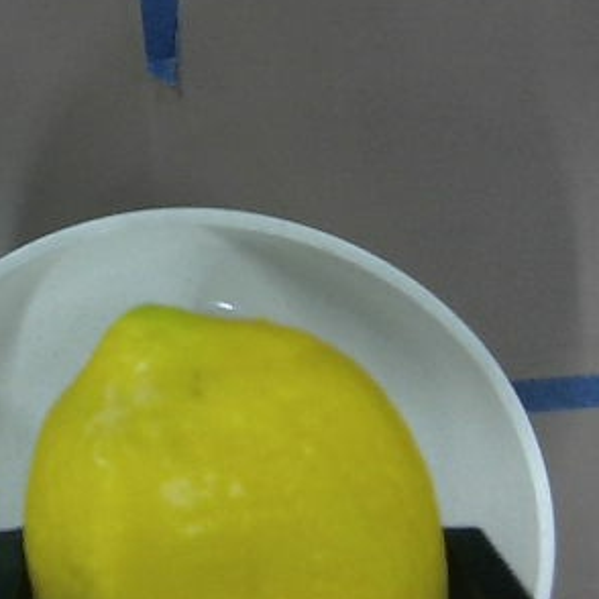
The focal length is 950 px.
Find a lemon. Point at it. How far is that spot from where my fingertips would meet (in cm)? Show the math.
Where the fingertips would meet: pixel (232, 573), depth ≈ 16.0 cm
Lemon: pixel (233, 538), depth ≈ 12.9 cm
Forward = object depth − fingertip depth = 12.9 − 16.0 = -3.1 cm
Right of the fingertips ≈ -0.2 cm
Down from the fingertips ≈ -1.6 cm
Straight-line distance = √(forward² + right² + down²) = √((-3.1)² + (-0.2)² + (-1.6)²) = 3.5 cm
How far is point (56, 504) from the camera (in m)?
0.137
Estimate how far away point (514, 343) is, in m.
0.260
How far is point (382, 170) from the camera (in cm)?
25.3
